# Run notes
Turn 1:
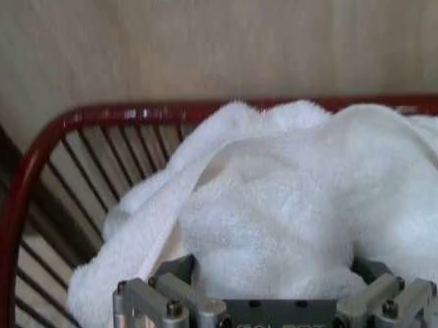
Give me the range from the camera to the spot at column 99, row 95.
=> 30.0cm
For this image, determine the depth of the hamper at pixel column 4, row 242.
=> 23.8cm
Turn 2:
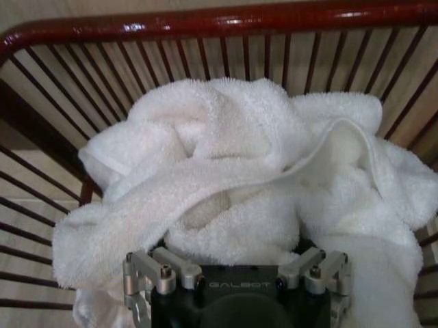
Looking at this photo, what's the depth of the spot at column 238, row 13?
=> 17.6cm
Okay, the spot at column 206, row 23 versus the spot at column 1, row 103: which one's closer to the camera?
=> the spot at column 206, row 23
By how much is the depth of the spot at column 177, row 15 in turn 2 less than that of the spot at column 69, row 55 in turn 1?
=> 9.5cm
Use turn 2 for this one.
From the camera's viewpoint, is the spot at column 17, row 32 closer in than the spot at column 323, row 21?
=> nope
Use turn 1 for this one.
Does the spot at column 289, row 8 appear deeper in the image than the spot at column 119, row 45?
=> nope
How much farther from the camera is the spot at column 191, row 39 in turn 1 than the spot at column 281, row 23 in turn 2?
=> 7.5cm
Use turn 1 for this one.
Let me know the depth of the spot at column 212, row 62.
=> 25.8cm
